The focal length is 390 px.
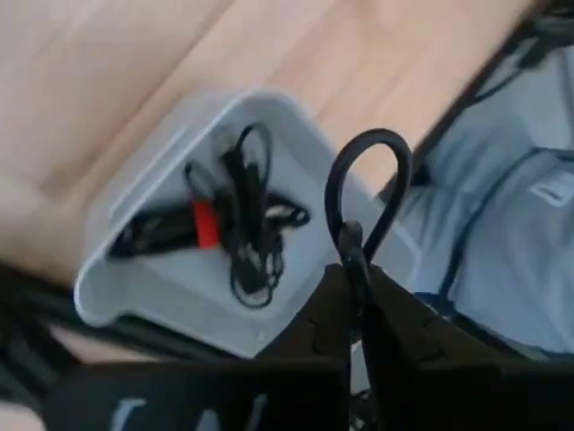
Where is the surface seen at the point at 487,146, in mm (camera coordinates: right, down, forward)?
(442, -152, 818)

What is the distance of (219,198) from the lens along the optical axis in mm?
265

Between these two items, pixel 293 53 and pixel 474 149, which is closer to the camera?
pixel 293 53

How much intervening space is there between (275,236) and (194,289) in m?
0.072

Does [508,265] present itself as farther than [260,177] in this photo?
Yes

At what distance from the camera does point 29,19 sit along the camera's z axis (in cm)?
20.1

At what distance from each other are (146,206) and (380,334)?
0.704ft

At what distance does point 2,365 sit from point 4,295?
33 mm

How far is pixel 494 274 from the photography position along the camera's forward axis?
0.643m

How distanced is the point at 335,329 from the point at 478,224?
2.400 feet

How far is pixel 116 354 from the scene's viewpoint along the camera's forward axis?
0.931ft

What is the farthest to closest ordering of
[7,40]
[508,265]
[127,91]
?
[508,265]
[127,91]
[7,40]

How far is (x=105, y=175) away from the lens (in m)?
0.246

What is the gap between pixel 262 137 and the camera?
11.29 inches

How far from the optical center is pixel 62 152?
9.09 inches

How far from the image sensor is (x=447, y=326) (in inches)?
2.65

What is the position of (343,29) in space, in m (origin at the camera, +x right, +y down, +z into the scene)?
(0.043, -0.139, 0.288)
